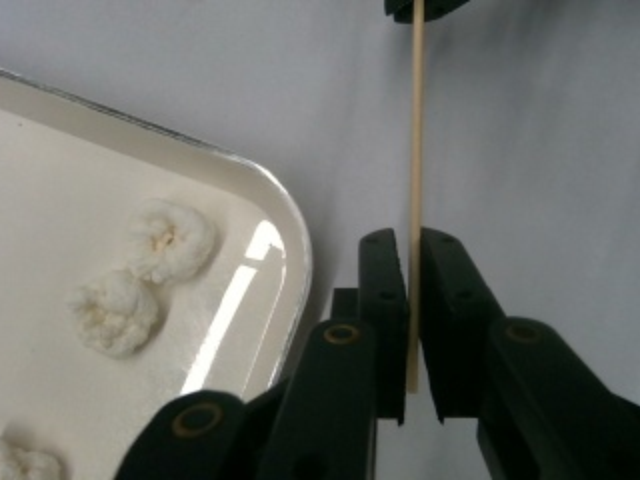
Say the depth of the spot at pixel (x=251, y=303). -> Roughly 13.0 cm from the viewpoint.
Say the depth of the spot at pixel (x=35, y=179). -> Roughly 13.8 cm from the viewpoint.
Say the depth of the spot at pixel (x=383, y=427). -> Roughly 12.6 cm from the viewpoint.
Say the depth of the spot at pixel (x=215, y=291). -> Roughly 13.1 cm from the viewpoint.
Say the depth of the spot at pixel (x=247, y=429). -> Roughly 5.7 cm from the viewpoint.
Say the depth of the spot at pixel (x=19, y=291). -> Roughly 13.5 cm from the viewpoint.
